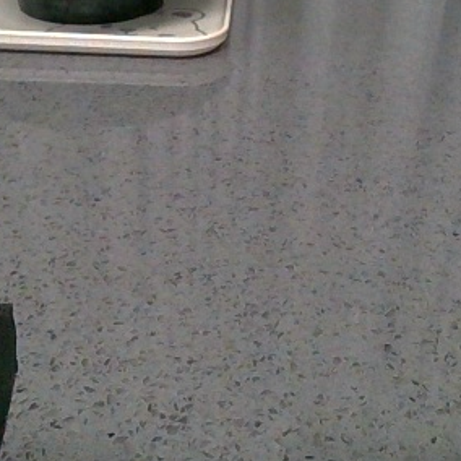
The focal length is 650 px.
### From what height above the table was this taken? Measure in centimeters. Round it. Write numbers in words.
Fifteen centimetres.

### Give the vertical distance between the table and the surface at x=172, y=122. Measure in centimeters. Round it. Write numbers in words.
Zero centimetres.

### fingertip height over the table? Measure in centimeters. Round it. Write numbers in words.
Eight centimetres.

